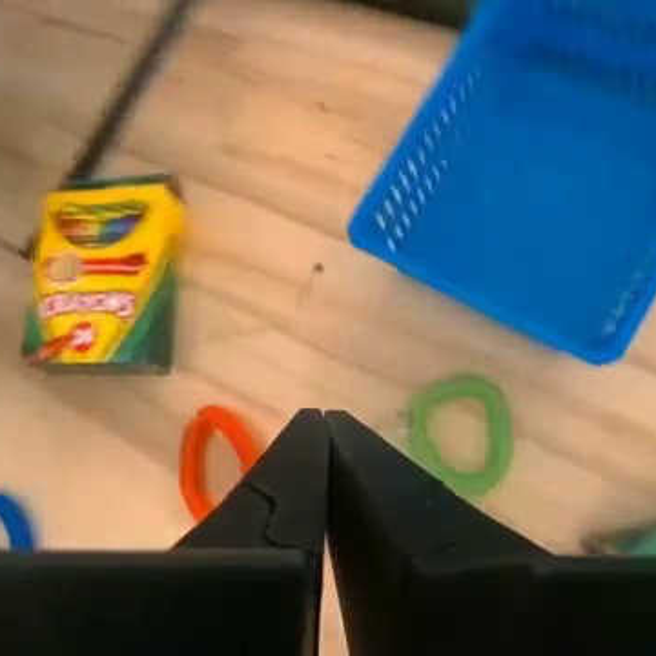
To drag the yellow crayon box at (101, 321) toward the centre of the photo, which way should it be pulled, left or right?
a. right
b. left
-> a
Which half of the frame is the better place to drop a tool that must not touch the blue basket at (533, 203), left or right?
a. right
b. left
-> b
